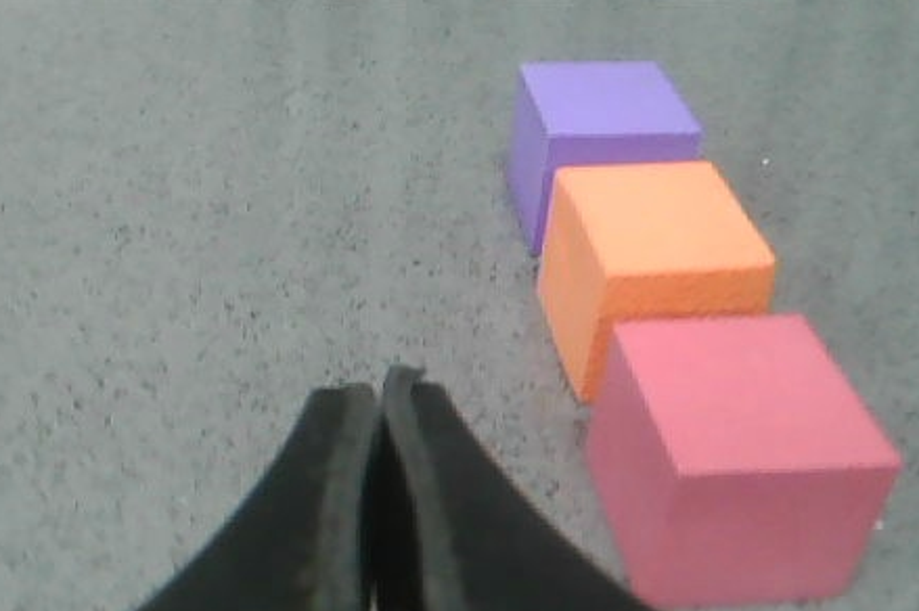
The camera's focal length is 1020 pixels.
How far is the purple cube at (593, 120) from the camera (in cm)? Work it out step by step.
Real size: about 7.7 cm
Opposite edges: (509, 172), (667, 76)
Size in pixels = sqrt((667 - 509)^2 + (172 - 76)^2) = 185 px
Distance from the camera = focal length * real size / size in pixels = 1020 * 7.7 / 185 = 42.5 cm
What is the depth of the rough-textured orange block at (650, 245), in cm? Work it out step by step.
Real size: about 7.8 cm
Opposite edges: (542, 300), (737, 203)
Size in pixels = sqrt((737 - 542)^2 + (300 - 203)^2) = 218 px
Distance from the camera = focal length * real size / size in pixels = 1020 * 7.8 / 218 = 36.5 cm
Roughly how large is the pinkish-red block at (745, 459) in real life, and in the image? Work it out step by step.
Real size: about 9.0 cm
Opposite edges: (591, 466), (897, 453)
Size in pixels = sqrt((897 - 591)^2 + (466 - 453)^2) = 306 px
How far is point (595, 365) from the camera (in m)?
0.349
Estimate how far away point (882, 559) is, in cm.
30.9
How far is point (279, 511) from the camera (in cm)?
8.8
